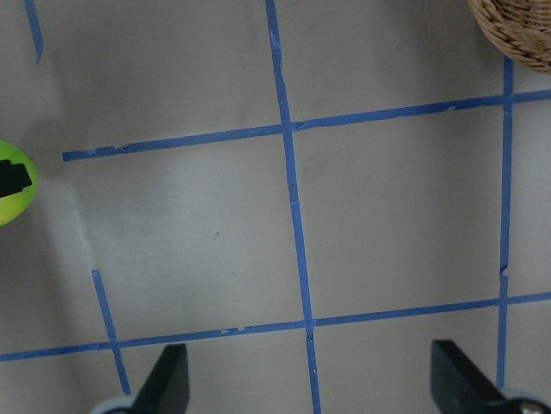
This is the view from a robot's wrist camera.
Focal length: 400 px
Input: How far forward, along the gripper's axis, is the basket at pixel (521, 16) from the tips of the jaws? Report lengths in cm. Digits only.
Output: 25.4
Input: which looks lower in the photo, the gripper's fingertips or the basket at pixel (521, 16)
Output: the gripper's fingertips
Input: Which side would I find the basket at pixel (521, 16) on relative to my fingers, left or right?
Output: right
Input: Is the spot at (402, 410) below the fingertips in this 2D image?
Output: yes
